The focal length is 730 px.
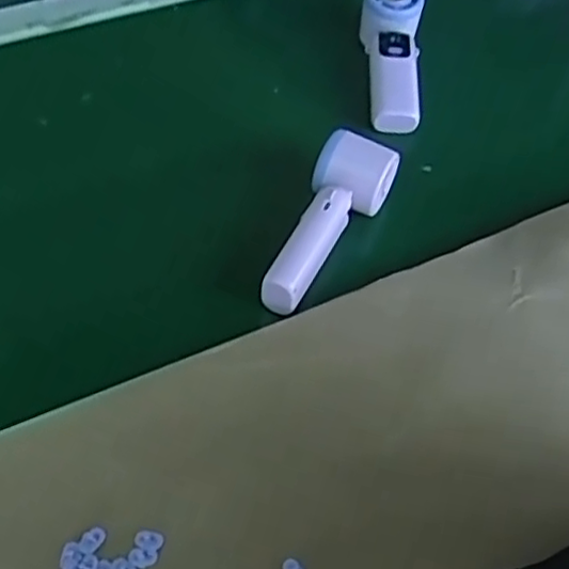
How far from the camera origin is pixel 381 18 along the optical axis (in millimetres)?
717

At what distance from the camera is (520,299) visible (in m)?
0.546

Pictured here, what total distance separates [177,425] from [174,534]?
2.73 inches

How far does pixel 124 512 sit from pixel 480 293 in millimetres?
297

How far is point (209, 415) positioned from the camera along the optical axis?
0.480 m

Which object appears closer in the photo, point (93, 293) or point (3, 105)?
point (3, 105)

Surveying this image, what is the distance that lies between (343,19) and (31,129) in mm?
325

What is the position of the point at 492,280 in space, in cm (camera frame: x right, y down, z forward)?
(15.6, -0.3, 55.2)

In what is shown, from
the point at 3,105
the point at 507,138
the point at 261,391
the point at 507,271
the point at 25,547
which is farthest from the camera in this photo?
the point at 507,138

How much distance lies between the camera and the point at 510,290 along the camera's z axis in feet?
1.800

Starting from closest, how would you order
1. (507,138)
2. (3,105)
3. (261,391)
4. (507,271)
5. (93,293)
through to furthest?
1. (261,391)
2. (507,271)
3. (3,105)
4. (93,293)
5. (507,138)

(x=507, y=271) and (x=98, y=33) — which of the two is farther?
(x=98, y=33)

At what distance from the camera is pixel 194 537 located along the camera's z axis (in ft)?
1.422

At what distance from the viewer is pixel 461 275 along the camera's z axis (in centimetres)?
55.3

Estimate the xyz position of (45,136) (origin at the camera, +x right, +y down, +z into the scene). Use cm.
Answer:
(-21.5, -13.3, 66.7)

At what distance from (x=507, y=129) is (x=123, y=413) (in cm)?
67.4

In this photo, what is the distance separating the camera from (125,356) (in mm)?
759

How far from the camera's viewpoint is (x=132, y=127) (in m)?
0.701

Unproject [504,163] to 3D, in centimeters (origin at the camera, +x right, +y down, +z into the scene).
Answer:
(29.4, -16.1, 98.7)

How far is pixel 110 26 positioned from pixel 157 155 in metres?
0.135

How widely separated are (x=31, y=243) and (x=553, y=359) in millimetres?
480

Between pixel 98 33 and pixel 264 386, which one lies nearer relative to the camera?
pixel 264 386

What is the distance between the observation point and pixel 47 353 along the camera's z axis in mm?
771
